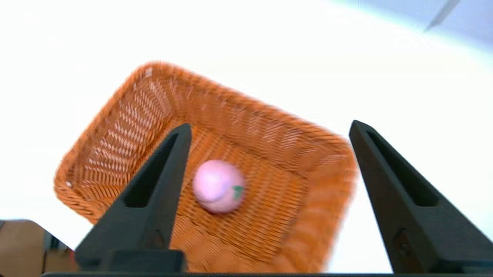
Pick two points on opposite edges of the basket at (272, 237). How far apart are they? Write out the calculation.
Physical size: about 27.0 cm
Edge pixels: (88, 127), (335, 234)
Size in pixels = sqrt((335 - 88)^2 + (234 - 127)^2) = 269 px
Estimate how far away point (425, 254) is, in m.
0.068
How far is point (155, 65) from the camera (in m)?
0.313
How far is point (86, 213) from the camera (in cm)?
22.5
